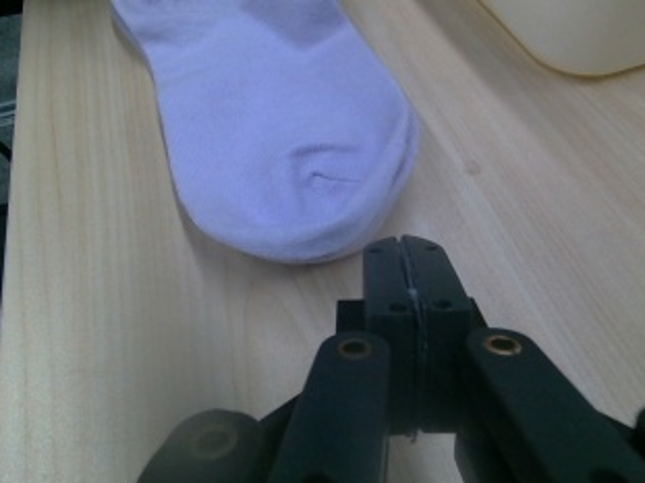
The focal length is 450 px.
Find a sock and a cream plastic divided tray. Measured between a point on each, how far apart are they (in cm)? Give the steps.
Sock: pixel (289, 117), depth ≈ 15.7 cm
Cream plastic divided tray: pixel (592, 36), depth ≈ 16.2 cm
Gap across the image ≈ 11.3 cm
Depth gap = 16.2 − 15.7 = 0.5 cm
Total distance = √(gap across the image² + depth gap²) = √(11.3² + 0.5²) = 11.3 cm
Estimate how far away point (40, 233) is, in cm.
14.3
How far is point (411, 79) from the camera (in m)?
0.178
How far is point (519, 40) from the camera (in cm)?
18.8
